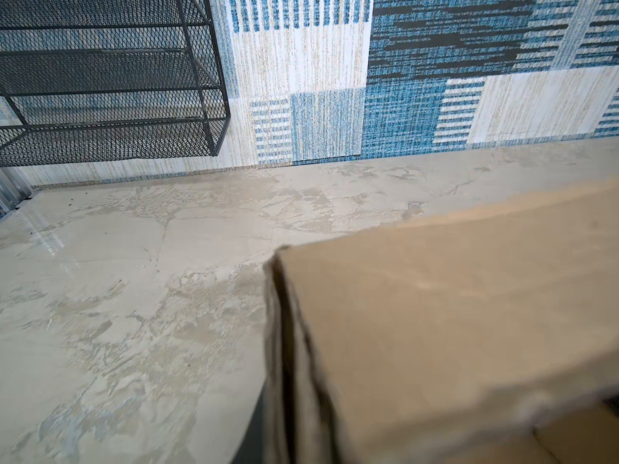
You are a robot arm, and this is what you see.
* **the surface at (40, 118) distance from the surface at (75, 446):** 45.4 cm.
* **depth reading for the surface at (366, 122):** 47.4 cm.
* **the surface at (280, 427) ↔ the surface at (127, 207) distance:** 40.9 cm.
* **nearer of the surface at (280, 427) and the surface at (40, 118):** The surface at (280, 427).
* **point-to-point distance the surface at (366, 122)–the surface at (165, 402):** 46.5 cm.
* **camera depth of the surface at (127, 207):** 37.0 cm.
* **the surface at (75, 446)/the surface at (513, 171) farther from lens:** The surface at (513, 171).
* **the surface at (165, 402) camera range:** 18.5 cm.
